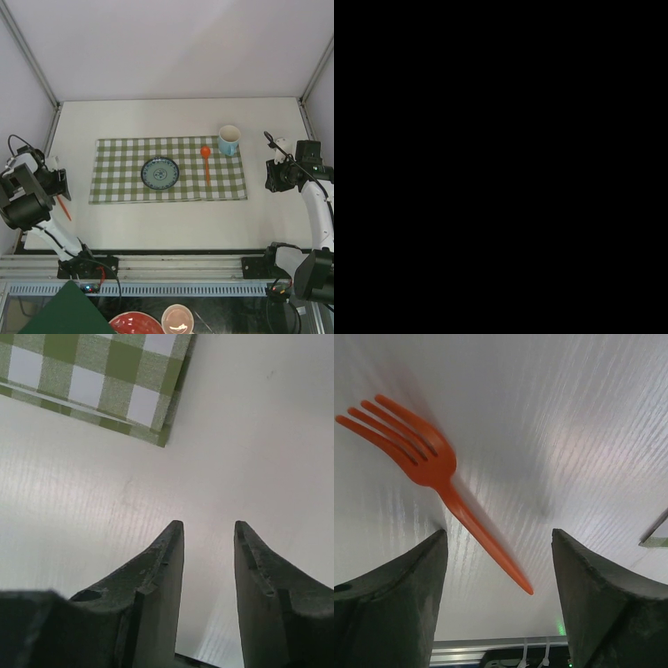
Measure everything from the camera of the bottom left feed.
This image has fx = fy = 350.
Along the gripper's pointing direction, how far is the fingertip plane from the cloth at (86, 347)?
Around 15.5 centimeters forward.
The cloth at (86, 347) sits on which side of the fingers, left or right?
Confirmed: left.
